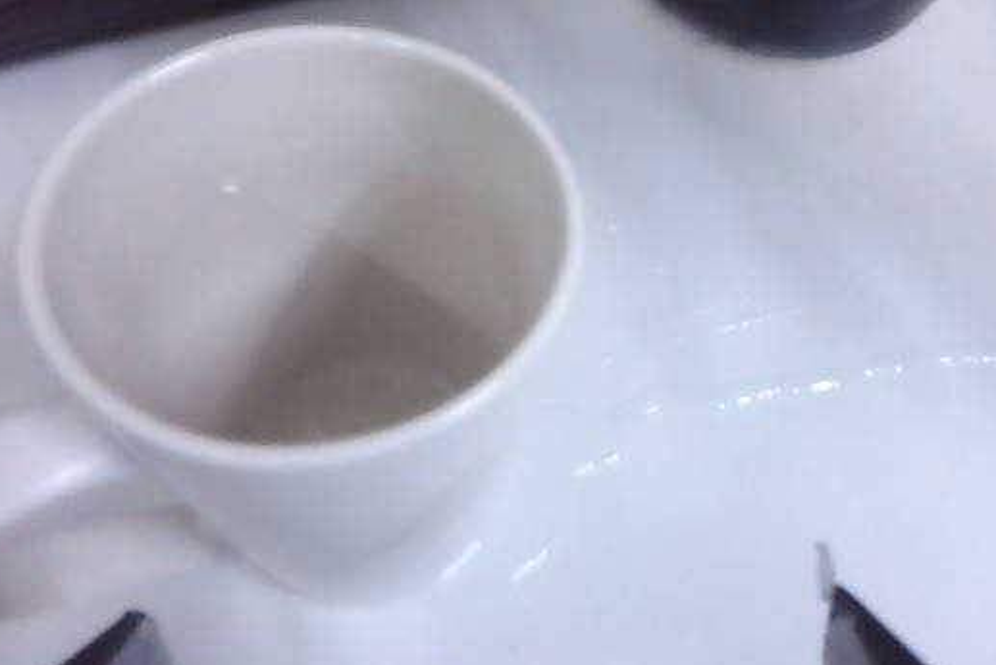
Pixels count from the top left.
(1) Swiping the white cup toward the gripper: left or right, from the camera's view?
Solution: right
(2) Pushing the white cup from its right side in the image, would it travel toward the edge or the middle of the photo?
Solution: the edge
